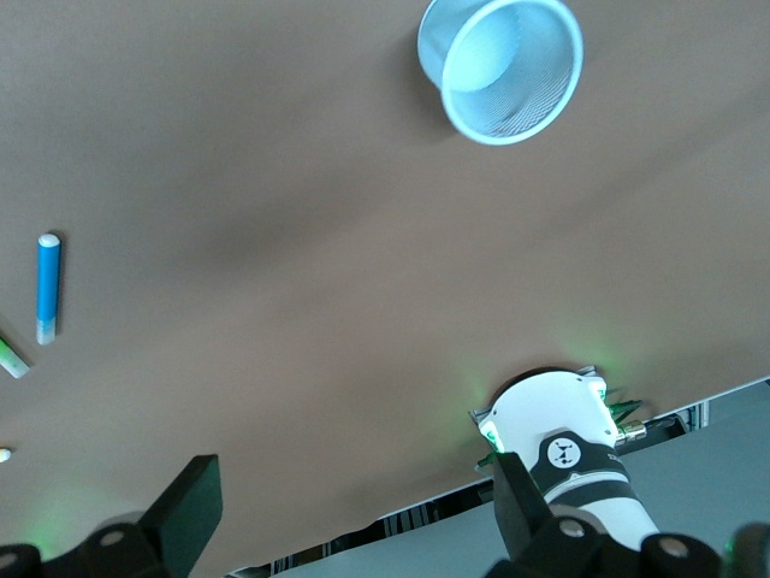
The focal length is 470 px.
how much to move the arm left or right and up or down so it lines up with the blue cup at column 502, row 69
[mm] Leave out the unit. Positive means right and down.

104, -211

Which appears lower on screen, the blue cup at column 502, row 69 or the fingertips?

the fingertips

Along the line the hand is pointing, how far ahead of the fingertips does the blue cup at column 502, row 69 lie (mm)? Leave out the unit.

230

